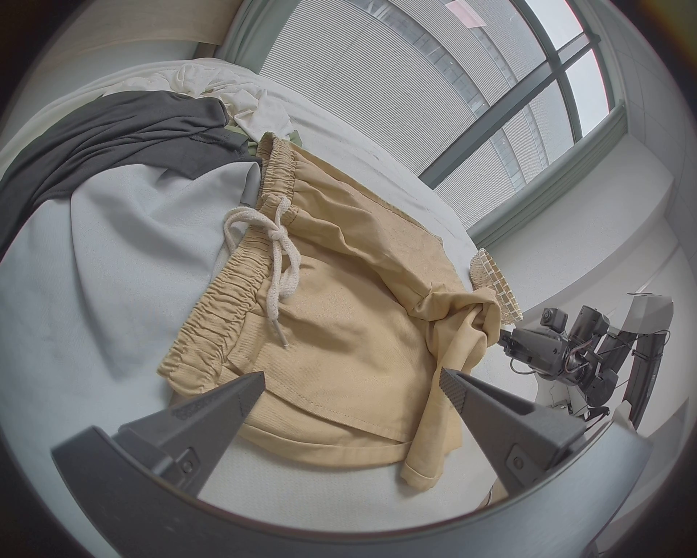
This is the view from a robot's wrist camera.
6.1 cm: is the spot at <301, 309> farther than that from the camera? Yep
I'd like the distance from the camera to the spot at <279, 280>. Around 12.8 cm
Farther one, the spot at <286, 219> or the spot at <496, 134>? The spot at <496, 134>
Camera-to-spot at <228, 401> range? Around 5.7 cm
